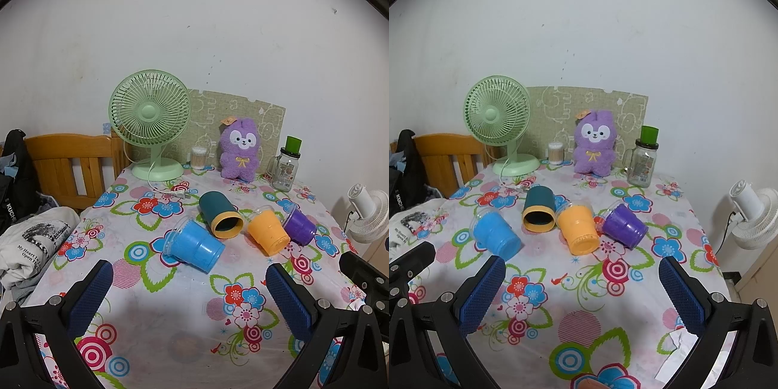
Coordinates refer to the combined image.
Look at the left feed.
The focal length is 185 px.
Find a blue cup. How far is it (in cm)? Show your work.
Position in the image: (193, 244)
Edges: (170, 232), (217, 261)
Size in the image = sqrt((217 - 170)**2 + (261 - 232)**2) = 55 px
Real size ~ 8.3 cm
Depth = focal length * real size / size in the image = 185 * 8.3 / 55 = 27.9 cm
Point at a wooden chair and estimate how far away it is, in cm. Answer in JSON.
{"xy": [66, 164], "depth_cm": 68.7}
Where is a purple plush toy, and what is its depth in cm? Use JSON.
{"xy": [241, 149], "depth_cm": 56.6}
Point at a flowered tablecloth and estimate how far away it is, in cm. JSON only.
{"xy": [174, 302], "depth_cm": 24.5}
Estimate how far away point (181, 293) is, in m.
0.259
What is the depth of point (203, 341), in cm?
19.5
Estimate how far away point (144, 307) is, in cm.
23.3
